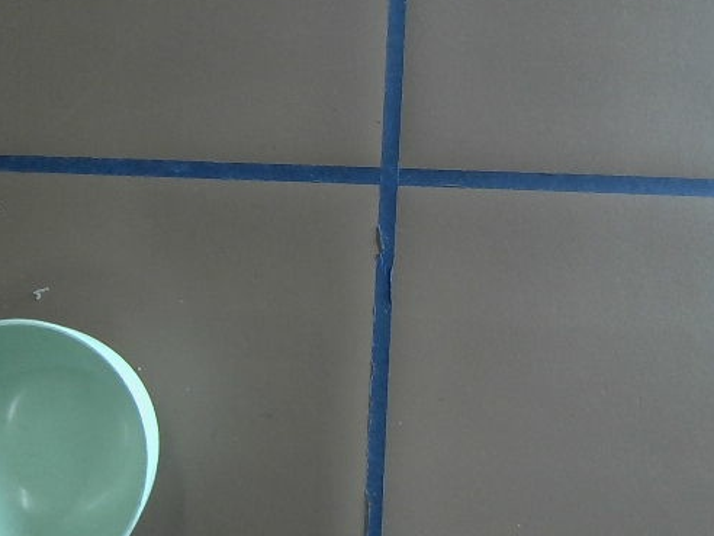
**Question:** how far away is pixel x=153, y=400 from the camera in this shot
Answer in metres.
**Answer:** Approximately 0.394 m.

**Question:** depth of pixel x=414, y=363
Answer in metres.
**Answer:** Approximately 0.379 m.

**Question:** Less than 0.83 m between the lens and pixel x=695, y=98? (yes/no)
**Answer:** Yes.

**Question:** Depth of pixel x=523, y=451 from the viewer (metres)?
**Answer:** Approximately 0.374 m.

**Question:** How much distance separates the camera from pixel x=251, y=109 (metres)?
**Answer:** Approximately 0.387 m.

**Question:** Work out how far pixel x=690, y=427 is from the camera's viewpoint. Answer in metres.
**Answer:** Approximately 0.365 m.

